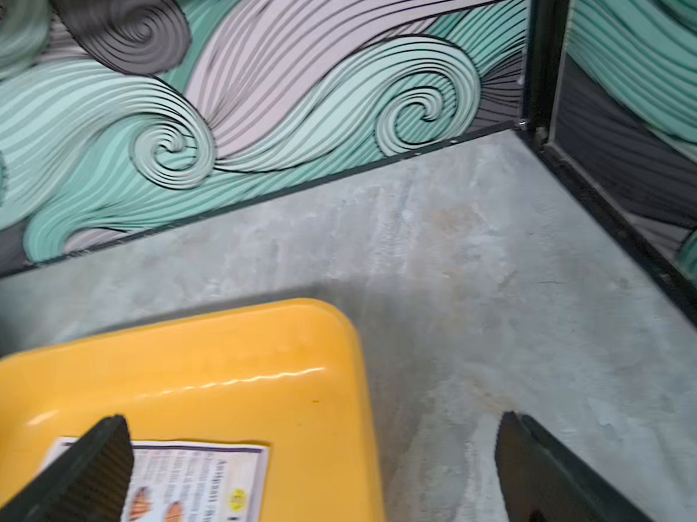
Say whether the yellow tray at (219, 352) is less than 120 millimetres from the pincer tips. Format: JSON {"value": false}
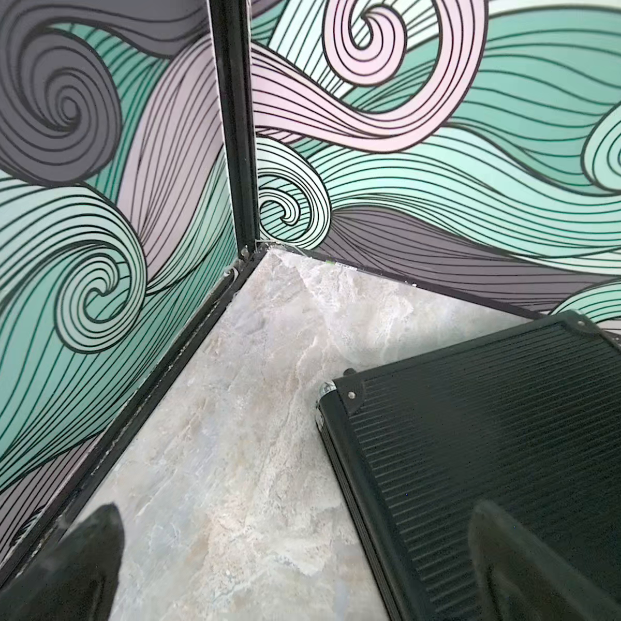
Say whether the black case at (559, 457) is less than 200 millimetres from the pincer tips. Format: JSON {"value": false}
